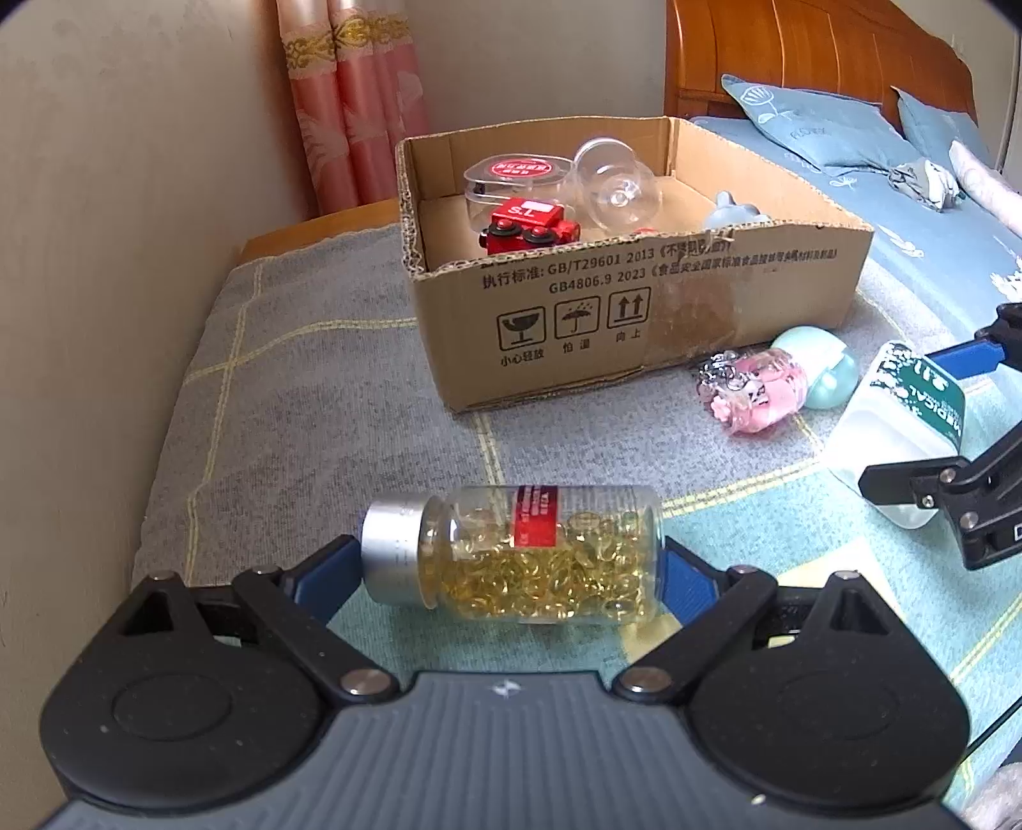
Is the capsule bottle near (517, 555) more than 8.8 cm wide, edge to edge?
No.
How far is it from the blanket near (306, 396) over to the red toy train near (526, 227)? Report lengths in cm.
15.3 cm.
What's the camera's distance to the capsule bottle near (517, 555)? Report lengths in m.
0.129 m.
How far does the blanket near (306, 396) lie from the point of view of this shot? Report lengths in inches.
9.3 in.
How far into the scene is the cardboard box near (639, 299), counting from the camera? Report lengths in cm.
19.5 cm.
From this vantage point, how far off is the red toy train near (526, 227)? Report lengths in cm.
25.4 cm.
